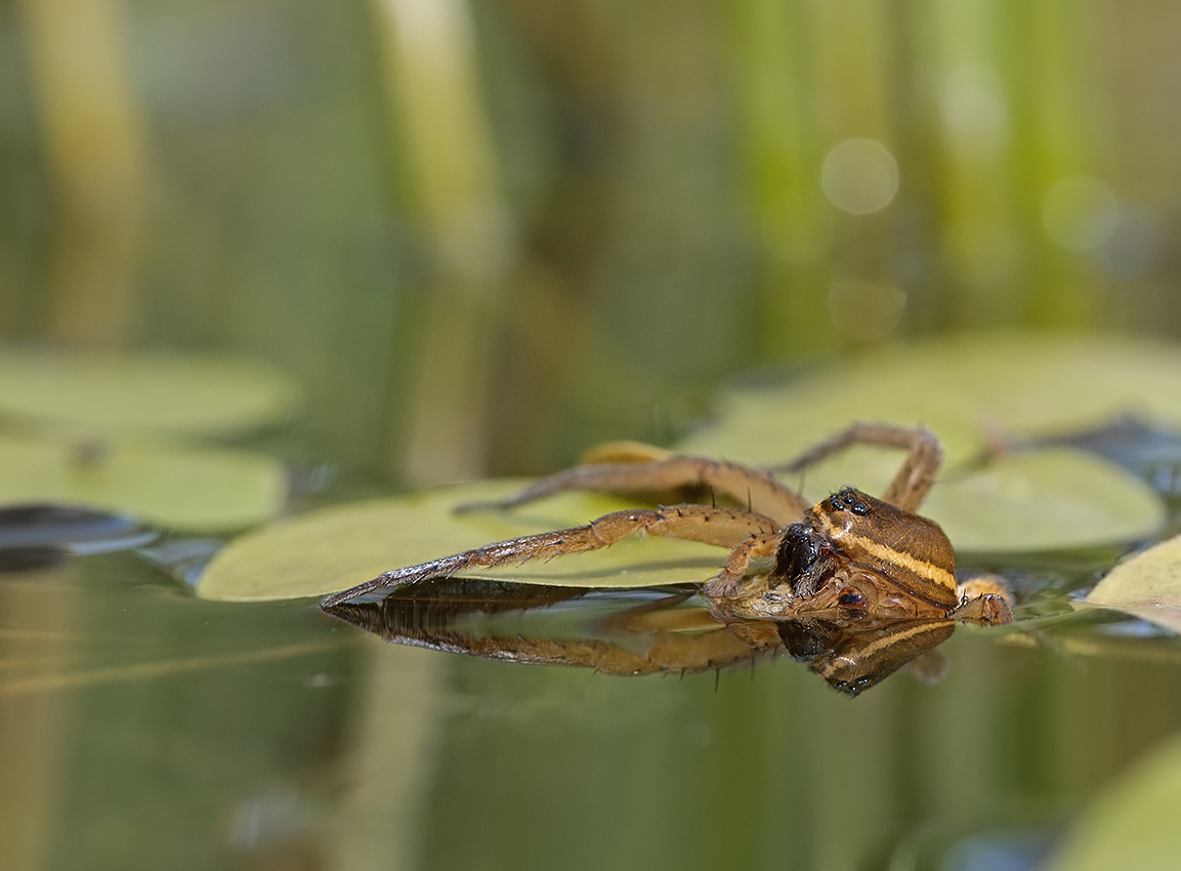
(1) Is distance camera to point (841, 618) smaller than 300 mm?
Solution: Yes
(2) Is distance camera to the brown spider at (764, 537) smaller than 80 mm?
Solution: No
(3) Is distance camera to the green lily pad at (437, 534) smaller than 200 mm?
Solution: Yes
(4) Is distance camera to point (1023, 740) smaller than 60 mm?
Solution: No
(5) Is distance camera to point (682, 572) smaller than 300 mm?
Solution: Yes
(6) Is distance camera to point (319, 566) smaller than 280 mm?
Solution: Yes
